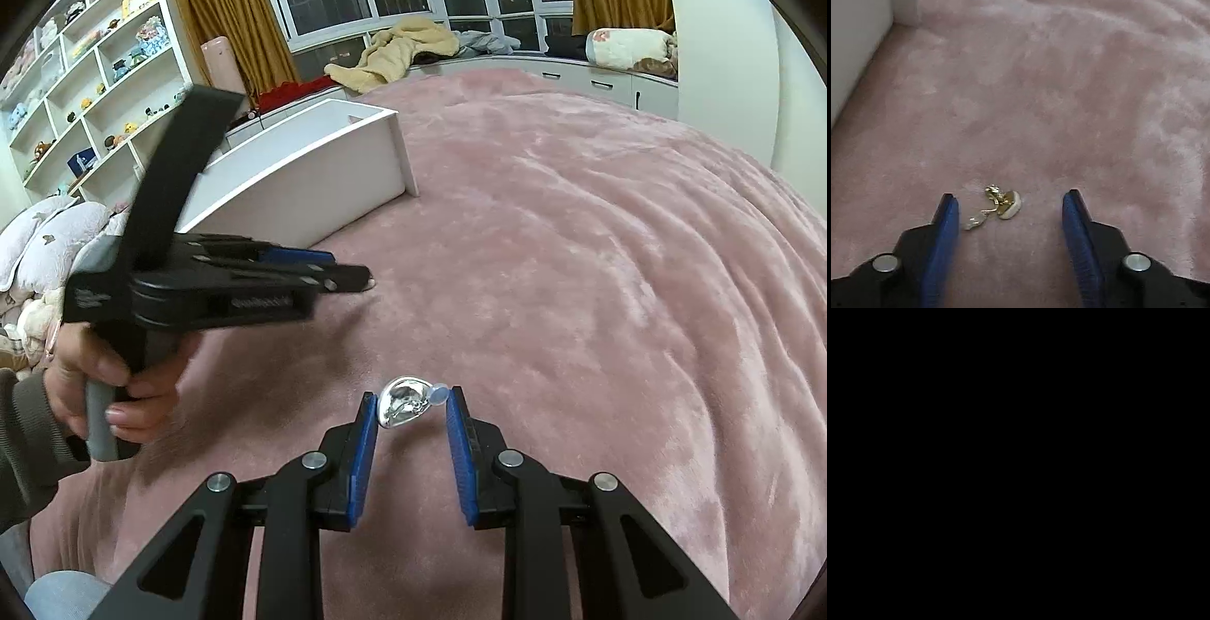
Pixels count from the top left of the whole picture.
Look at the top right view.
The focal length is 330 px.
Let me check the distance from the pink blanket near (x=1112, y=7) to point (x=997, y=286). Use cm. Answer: 19.9 centimeters
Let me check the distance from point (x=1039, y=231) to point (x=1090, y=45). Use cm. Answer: 12.0 centimeters
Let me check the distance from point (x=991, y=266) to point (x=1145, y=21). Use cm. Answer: 19.2 centimeters
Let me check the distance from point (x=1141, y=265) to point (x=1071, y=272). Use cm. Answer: 6.0 centimeters
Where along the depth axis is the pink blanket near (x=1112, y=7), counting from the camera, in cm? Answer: The camera is 21.7 centimeters from the pink blanket near (x=1112, y=7).
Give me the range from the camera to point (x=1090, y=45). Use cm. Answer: Estimated at 19.6 centimeters.
